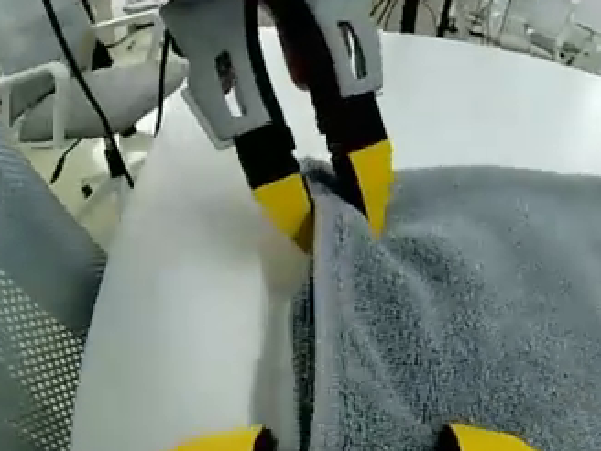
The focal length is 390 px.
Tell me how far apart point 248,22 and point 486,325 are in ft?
0.517

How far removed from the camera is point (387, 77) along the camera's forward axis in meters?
0.387

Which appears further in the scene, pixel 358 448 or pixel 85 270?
pixel 85 270

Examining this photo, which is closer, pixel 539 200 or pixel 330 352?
pixel 330 352

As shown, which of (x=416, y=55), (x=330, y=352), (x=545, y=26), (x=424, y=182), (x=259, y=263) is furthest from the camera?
(x=545, y=26)

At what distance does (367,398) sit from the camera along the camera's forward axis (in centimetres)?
11.5

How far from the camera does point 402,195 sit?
200mm

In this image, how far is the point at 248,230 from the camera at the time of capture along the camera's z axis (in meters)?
0.201

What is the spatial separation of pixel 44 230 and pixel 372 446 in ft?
0.579

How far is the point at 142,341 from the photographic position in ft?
0.488

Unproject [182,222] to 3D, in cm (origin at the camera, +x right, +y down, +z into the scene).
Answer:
(-6.4, -0.2, 20.5)

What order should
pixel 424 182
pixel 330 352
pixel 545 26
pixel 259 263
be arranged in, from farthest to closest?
pixel 545 26
pixel 424 182
pixel 259 263
pixel 330 352

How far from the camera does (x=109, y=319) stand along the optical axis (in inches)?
6.16

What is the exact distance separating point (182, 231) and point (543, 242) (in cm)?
18.9

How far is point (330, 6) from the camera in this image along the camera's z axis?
0.149 m

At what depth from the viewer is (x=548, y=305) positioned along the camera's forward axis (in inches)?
5.76

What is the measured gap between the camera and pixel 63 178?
1.415 meters

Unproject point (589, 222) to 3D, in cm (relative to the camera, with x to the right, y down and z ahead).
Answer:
(17.1, -0.5, 18.6)

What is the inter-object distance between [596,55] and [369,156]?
357.5 centimetres

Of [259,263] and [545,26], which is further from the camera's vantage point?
[545,26]

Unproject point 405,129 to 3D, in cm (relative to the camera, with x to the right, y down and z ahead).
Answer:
(8.2, -7.7, 29.4)

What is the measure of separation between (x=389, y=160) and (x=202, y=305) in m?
0.107

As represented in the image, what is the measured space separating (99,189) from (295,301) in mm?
1418
